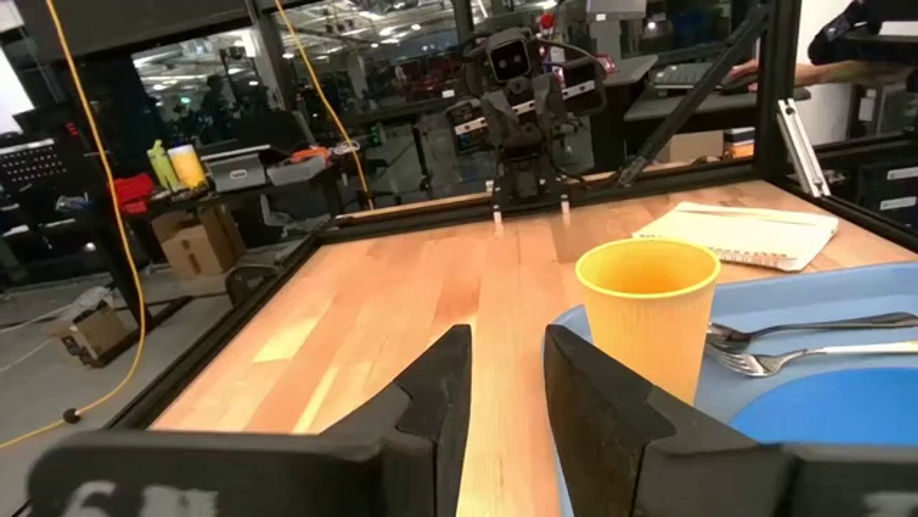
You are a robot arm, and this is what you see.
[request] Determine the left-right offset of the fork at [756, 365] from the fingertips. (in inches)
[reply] right: 8.4 inches
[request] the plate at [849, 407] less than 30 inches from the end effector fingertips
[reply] yes
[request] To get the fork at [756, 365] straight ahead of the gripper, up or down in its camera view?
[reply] down
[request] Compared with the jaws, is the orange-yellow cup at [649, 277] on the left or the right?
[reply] right
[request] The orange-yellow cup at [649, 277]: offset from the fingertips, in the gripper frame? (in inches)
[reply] right: 4.7 inches, down: 2.5 inches, forward: 8.1 inches
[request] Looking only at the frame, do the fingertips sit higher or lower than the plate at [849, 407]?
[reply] higher
